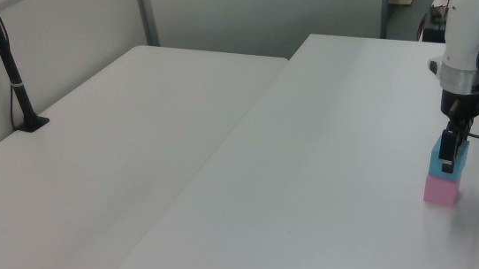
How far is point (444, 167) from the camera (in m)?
1.06
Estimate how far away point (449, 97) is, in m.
0.99
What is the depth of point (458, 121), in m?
1.01
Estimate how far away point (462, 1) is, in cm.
88.1
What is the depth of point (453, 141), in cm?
99.7
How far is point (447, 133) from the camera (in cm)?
99.8
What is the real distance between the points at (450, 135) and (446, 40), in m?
0.17
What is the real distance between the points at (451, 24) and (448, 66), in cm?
7.6
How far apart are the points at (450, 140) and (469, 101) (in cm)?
7.8
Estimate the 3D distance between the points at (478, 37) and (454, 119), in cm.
16.6
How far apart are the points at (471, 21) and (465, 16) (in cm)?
1.3
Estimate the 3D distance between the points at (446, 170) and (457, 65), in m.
0.22
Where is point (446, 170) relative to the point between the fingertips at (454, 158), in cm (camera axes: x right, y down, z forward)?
-3.0, 2.4, -4.3
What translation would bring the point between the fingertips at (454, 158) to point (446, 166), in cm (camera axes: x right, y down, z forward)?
-3.1, 1.8, -4.8
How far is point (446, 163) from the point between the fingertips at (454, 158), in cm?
6.2
